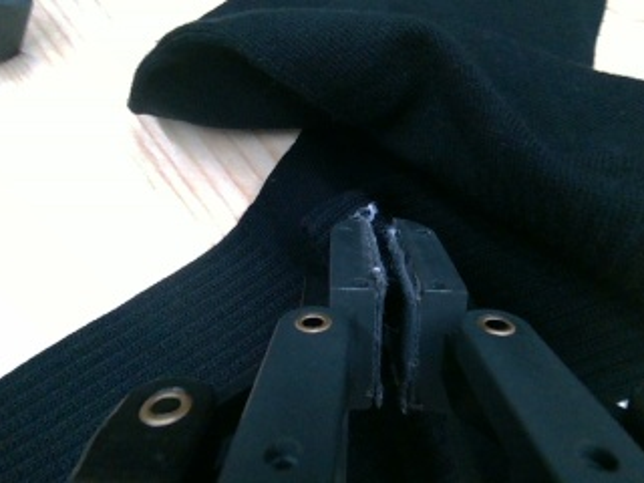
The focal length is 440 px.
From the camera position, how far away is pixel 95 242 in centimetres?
12.3

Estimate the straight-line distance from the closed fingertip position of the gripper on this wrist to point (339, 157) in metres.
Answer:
0.031

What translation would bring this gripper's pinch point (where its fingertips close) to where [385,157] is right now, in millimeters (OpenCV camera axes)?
(2, -29, 3)

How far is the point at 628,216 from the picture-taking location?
0.276 feet

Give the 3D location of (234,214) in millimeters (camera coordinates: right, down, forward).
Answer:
(-24, -7, 120)

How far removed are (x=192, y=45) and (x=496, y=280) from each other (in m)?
0.087

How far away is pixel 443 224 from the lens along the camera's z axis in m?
0.103

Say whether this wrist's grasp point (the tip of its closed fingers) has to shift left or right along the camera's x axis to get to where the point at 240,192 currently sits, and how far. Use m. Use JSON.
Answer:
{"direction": "left", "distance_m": 0.038}

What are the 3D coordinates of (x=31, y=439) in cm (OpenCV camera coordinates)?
(-6.2, 4.3, 9.7)

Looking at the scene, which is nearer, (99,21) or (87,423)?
(87,423)

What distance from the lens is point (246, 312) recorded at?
0.095 m

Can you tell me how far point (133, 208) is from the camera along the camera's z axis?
0.127 m

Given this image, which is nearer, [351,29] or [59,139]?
[351,29]

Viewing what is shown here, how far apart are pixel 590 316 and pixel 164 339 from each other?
9.1 cm

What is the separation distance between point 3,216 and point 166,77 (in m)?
0.064

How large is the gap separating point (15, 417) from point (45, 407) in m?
0.021

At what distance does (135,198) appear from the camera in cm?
12.9

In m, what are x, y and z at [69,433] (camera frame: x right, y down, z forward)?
(-0.049, 0.037, 0.086)

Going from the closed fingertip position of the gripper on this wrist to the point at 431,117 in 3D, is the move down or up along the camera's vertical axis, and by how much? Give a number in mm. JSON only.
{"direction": "up", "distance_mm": 36}

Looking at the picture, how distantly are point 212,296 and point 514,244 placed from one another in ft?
0.225

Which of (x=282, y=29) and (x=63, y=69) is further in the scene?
(x=63, y=69)

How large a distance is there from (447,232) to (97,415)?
0.275 feet

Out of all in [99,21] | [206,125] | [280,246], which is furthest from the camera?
[99,21]

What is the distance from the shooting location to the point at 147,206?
0.127 metres

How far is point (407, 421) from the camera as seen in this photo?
0.083m

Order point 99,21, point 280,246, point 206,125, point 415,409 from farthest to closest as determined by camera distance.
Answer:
point 99,21
point 206,125
point 280,246
point 415,409

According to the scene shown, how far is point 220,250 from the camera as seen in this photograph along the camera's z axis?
0.362ft
